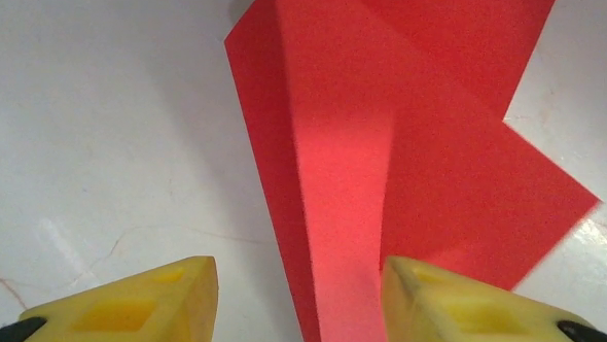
Prompt: How far is the thin red paper sheet seen at (420, 40) from my fingertips?
a. 1.8 in
b. 3.8 in
c. 2.6 in
Response: b

